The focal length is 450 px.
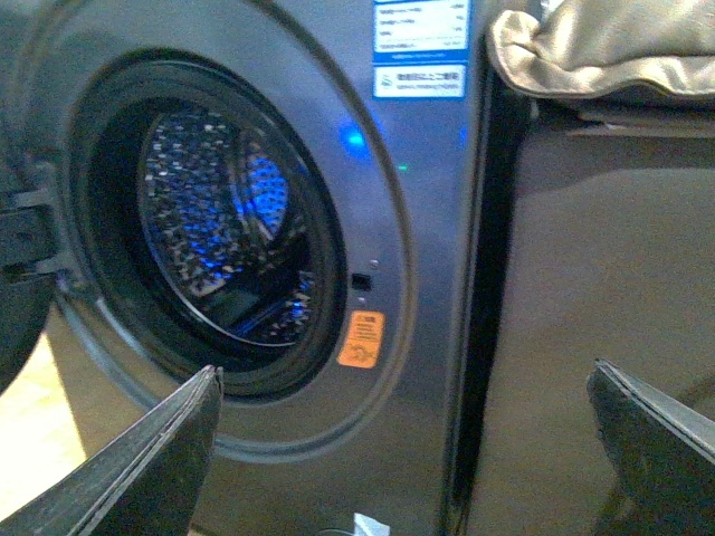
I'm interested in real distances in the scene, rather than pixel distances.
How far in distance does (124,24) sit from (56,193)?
0.236m

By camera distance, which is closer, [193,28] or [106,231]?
[193,28]

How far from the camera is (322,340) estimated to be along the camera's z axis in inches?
17.02

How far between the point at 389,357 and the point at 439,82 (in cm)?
23.0

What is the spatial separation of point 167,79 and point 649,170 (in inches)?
15.34

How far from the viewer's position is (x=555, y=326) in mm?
347

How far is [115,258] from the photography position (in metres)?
0.567

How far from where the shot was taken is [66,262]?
0.559 meters

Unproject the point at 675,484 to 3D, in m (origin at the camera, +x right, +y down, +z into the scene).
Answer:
(0.055, 0.036, 0.076)

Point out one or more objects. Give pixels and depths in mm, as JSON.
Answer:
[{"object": "orange sticker", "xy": [362, 338], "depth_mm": 406}]

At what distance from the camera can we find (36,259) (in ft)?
1.748

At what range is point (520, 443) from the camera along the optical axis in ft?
1.318

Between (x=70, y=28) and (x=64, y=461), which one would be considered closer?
(x=70, y=28)

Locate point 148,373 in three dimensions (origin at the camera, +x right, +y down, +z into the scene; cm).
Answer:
(-27.7, 13.2, 58.4)

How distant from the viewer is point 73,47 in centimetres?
41.8

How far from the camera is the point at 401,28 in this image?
291 millimetres

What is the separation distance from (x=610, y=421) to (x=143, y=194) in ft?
2.106

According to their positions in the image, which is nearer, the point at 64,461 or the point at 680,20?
the point at 680,20
